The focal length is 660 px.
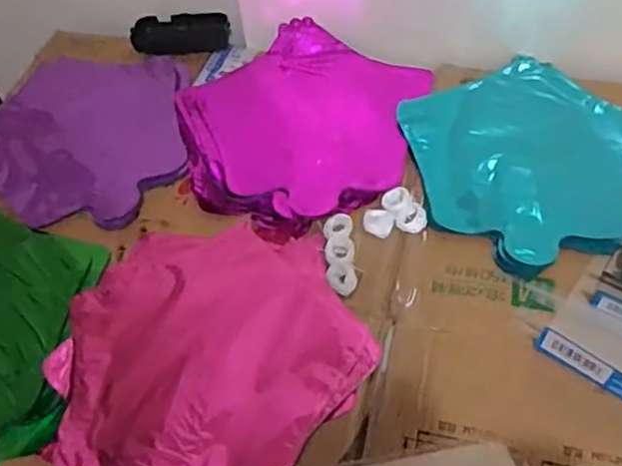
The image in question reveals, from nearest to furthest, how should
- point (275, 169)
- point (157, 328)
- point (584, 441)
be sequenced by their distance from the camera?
1. point (584, 441)
2. point (157, 328)
3. point (275, 169)

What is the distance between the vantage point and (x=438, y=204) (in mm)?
585

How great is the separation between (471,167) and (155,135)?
1.032 feet

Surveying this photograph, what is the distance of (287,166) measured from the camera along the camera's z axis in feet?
2.082

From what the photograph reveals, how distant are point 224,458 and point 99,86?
459mm

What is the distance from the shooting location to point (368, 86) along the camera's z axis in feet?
2.283

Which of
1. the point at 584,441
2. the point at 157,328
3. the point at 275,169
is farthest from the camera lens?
the point at 275,169

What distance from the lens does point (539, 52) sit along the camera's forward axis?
2.314 ft

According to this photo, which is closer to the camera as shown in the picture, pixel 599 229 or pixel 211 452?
pixel 211 452

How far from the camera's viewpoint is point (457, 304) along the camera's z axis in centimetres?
53.0

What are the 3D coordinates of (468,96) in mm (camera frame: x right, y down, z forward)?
(158, -136, 667)

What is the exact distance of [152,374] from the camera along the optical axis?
0.503 metres

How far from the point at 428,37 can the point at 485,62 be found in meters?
0.068

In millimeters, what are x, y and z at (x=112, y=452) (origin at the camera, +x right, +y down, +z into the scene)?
(-145, 161, 471)

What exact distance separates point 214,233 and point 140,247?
68mm

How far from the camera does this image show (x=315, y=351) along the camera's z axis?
19.87 inches

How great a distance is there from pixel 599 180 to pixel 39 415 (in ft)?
1.679

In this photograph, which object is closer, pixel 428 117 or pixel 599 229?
pixel 599 229

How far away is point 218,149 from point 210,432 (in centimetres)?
29.3

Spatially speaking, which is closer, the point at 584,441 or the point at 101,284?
the point at 584,441

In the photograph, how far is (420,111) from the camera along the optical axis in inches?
25.74

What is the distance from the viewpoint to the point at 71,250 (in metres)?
0.589

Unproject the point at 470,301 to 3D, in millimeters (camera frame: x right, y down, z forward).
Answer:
(129, 56, 530)
